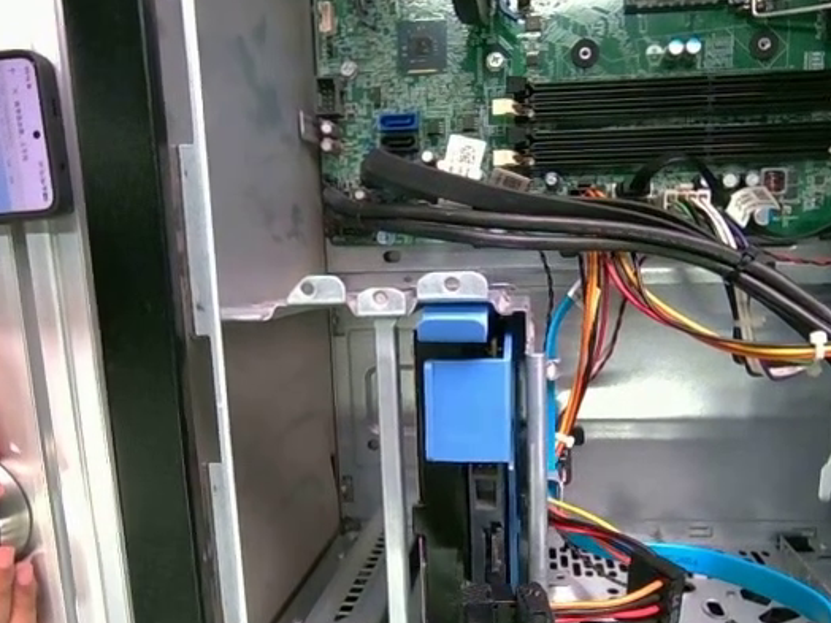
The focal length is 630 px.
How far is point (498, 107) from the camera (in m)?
0.262
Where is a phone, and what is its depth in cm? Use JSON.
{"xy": [13, 156], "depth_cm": 30.8}
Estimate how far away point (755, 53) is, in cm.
26.4
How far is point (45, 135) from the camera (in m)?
0.305
